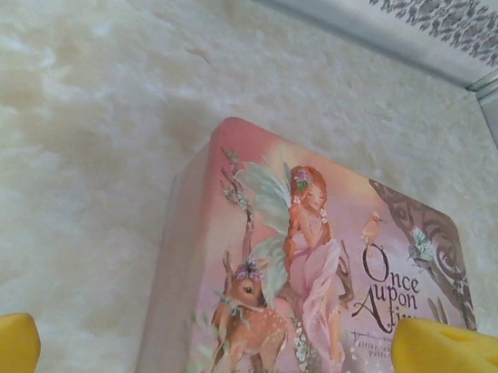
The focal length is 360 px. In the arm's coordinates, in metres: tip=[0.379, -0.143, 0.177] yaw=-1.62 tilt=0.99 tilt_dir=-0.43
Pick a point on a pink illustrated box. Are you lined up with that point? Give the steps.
Pink illustrated box: at (295, 261)
Where the gripper would land if lowered straight down: (86, 354)
Gap right in the picture ≈ 0.098 m
Gap up in the picture ≈ 0.052 m
Picture right, in the arm's axes = (cos(yaw), sin(yaw)) = (cos(-1.62), sin(-1.62)) = (-0.049, -0.999)
Picture up, in the arm's axes = (-sin(yaw), cos(yaw)) = (0.999, -0.049)
Move = gap right * picture right + gap up * picture up = 0.098 * (-0.049, -0.999) + 0.052 * (0.999, -0.049) = (0.047, -0.100) m
Goal = tip + move = (0.379, -0.143) + (0.047, -0.100) = (0.426, -0.243) m
Distance to move = sqrt(0.047^2 + (-0.100)^2) = 0.110 m
Lined up (within 0.02 m)? 0.110 >= 0.02, so no
